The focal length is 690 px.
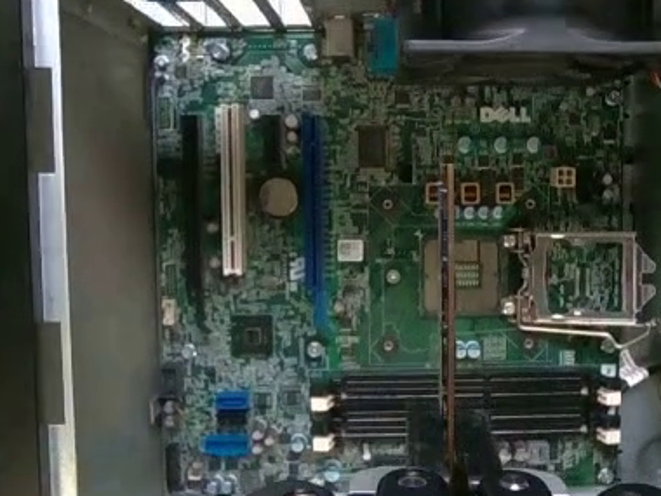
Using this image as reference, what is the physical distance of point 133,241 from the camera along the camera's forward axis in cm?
34.6

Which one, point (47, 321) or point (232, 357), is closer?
point (47, 321)

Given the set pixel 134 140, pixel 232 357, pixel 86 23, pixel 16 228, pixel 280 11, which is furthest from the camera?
pixel 232 357

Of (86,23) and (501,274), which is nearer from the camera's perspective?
(86,23)

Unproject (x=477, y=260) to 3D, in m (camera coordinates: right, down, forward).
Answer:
(0.077, 0.006, 0.356)

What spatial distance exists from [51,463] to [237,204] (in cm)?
15.8

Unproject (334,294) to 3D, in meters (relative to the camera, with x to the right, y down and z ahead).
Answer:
(0.003, 0.024, 0.366)

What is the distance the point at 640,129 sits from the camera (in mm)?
346

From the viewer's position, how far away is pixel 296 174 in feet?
1.18

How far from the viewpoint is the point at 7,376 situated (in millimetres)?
217

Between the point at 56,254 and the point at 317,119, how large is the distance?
0.17m

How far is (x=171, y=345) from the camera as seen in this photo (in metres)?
0.37

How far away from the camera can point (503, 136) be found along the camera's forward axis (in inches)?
13.77

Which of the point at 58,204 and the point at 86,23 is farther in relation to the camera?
the point at 86,23

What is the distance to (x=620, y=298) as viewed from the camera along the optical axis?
0.34m

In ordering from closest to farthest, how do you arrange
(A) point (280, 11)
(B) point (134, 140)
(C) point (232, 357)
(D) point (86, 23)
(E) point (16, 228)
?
(E) point (16, 228) → (D) point (86, 23) → (A) point (280, 11) → (B) point (134, 140) → (C) point (232, 357)

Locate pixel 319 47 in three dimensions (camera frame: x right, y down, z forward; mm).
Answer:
(-6, -103, 353)

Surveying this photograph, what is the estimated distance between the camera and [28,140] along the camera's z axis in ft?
0.69

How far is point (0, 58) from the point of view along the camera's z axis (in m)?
0.21

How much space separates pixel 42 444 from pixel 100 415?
3.51 inches

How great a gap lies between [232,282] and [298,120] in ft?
0.30

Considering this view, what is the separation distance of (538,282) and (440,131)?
9.4cm

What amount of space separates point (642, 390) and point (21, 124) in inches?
12.95
